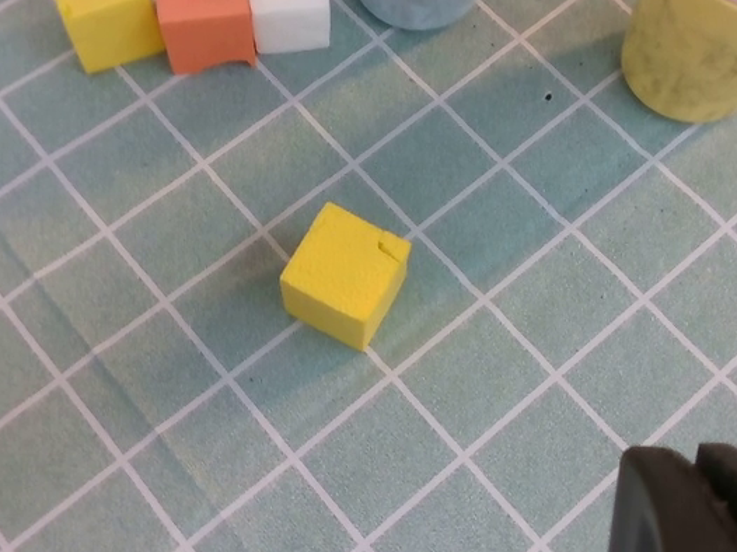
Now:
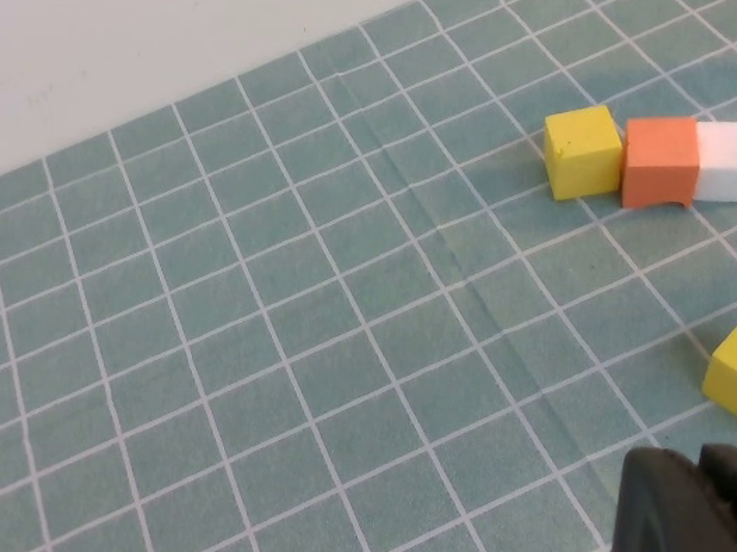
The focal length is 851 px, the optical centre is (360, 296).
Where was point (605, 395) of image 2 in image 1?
[175, 340]
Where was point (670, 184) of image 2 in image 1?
[222, 38]
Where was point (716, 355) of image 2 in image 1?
[284, 276]
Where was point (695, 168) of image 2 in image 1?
[247, 16]
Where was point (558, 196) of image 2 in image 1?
[89, 68]
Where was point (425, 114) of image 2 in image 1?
out of view
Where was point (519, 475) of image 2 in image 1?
[72, 475]
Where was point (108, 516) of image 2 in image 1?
out of view
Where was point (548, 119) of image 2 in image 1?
out of view
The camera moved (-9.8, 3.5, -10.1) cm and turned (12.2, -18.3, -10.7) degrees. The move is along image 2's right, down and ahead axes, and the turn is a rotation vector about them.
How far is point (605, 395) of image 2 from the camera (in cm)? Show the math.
Match in image 1: (175, 340)
Lens distortion: small
Without the rotation = (175, 340) rotated by (-12.2, 18.3, 10.7) degrees = (426, 514)
Parallax in x = 426 - 605 = -179 px
Pixels from centre = 426 - 360 = 66 px
Depth = (focal length * move right - pixels from centre * move ahead) / parallax = (851 * (-9.8) - 66 * (-10.1)) / (-179) = (-8339.8 - (-666.6)) / (-179) = -7673.2 / (-179) = 42.9 cm
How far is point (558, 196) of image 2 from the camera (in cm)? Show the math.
Match in image 1: (89, 68)
Lens distortion: small
Without the rotation = (89, 68) rotated by (-12.2, 18.3, 10.7) degrees = (400, 242)
Parallax in x = 400 - 558 = -158 px
Pixels from centre = 400 - 360 = 40 px
Depth = (focal length * move right - pixels from centre * move ahead) / parallax = (851 * (-9.8) - 40 * (-10.1)) / (-158) = (-8339.8 - (-404)) / (-158) = -7935.8 / (-158) = 50.2 cm
